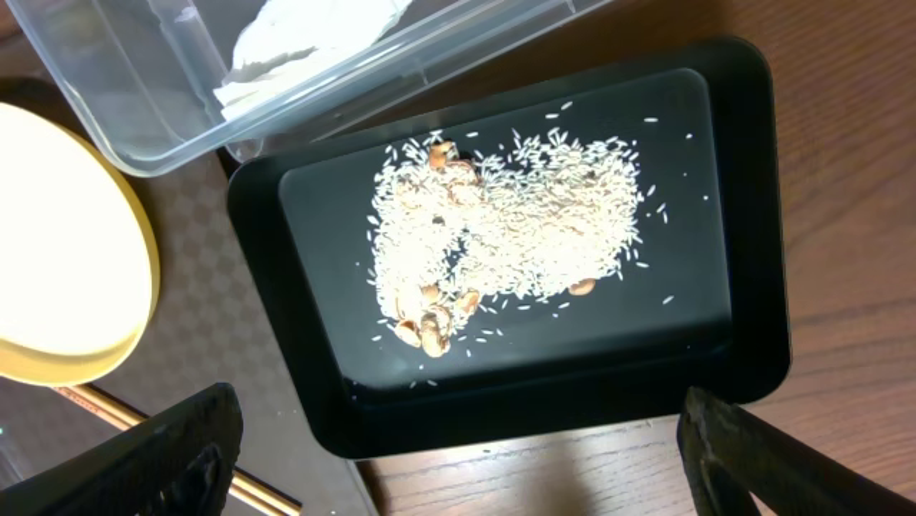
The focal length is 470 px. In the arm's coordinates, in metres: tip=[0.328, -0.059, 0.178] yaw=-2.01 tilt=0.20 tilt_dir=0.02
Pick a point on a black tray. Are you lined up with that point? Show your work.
Black tray: at (596, 366)
Where the gripper would land: (483, 238)
Offset right in the image: about 0.073 m
Offset up in the image: about -0.082 m
Image right, in the arm's axes = (cos(yaw), sin(yaw)) = (cos(-2.01), sin(-2.01)) = (-0.425, -0.905)
Image up, in the arm's axes = (-sin(yaw), cos(yaw)) = (0.905, -0.425)
Move = offset right * image right + offset up * image up = 0.073 * (-0.425, -0.905) + (-0.082) * (0.905, -0.425) = (-0.105, -0.031) m
Goal = tip + move = (0.328, -0.059) + (-0.105, -0.031) = (0.223, -0.090) m
Distance to move = sqrt((-0.105)^2 + (-0.031)^2) = 0.109 m
Lined up (within 0.02 m)? 0.109 >= 0.02, so no
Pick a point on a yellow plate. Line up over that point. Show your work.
Yellow plate: at (78, 242)
Where the gripper would land: (483, 238)
Offset right in the image: about -0.269 m
Offset up in the image: about -0.010 m
Image right, in the arm's axes = (cos(yaw), sin(yaw)) = (cos(-2.01), sin(-2.01)) = (-0.425, -0.905)
Image up, in the arm's axes = (-sin(yaw), cos(yaw)) = (0.905, -0.425)
Move = offset right * image right + offset up * image up = -0.269 * (-0.425, -0.905) + (-0.010) * (0.905, -0.425) = (0.105, 0.248) m
Goal = tip + move = (0.328, -0.059) + (0.105, 0.248) = (0.433, 0.189) m
Distance to move = sqrt(0.105^2 + 0.248^2) = 0.269 m
Lined up before the move (within 0.02 m)? 0.269 >= 0.02, so no
